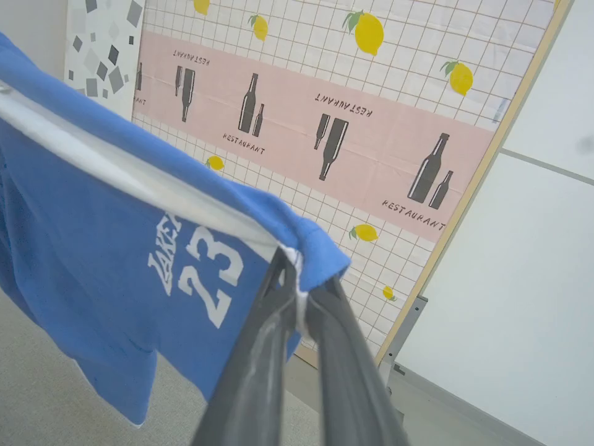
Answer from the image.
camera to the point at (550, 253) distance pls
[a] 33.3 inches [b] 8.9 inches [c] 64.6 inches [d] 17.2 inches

a

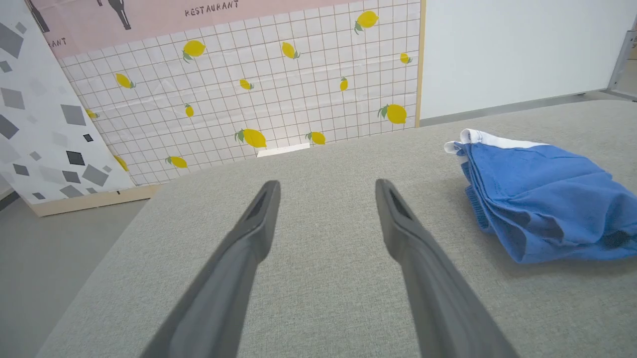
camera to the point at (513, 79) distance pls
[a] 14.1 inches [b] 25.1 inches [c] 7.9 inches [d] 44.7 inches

d

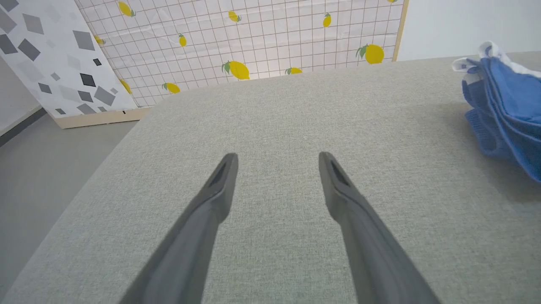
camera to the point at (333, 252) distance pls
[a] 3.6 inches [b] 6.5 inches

b

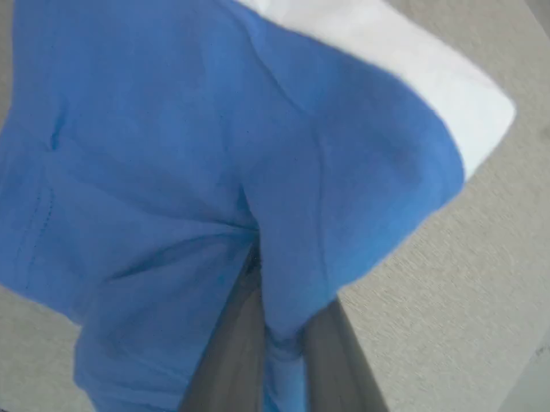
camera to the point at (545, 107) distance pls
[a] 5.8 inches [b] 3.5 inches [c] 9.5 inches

c

